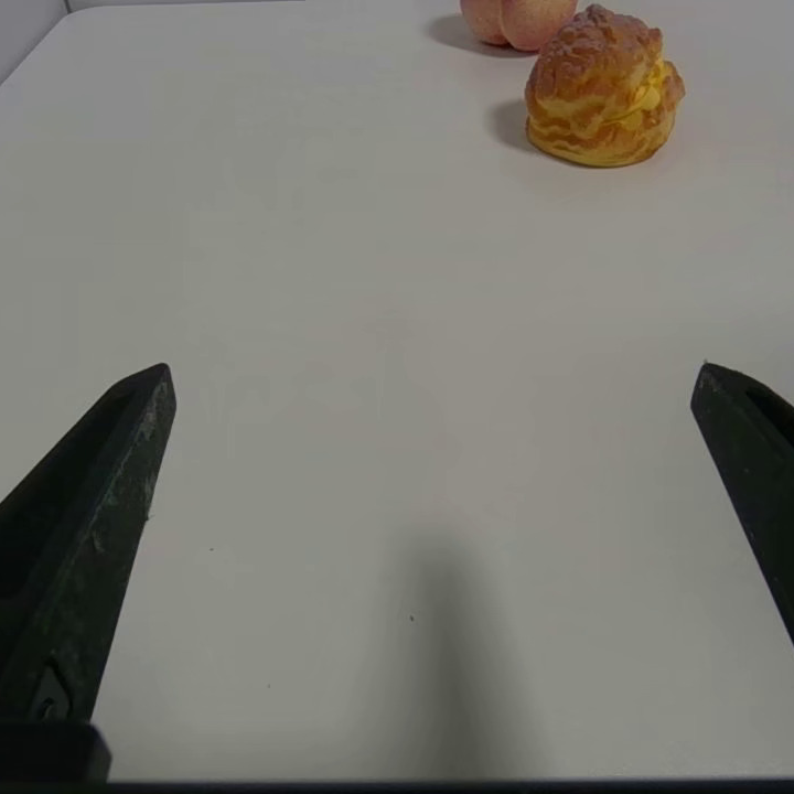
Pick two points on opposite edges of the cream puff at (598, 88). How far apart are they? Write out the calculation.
True size ≈ 7.1 cm
Endpoints: (534, 67), (676, 114)
Apparent size = √((676 - 534)² + (114 - 67)²) = 150 px
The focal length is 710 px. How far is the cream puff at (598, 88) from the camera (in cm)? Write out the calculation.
Depth = focal length · true size / apparent size = 710 · 7.1 / 150 = 33.6 cm
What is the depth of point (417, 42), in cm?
47.9
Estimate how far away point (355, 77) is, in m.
0.44
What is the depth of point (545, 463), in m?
0.22
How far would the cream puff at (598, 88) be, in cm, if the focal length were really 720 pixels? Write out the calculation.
Depth = focal length · true size / apparent size = 720 · 7.1 / 150 = 34.1 cm
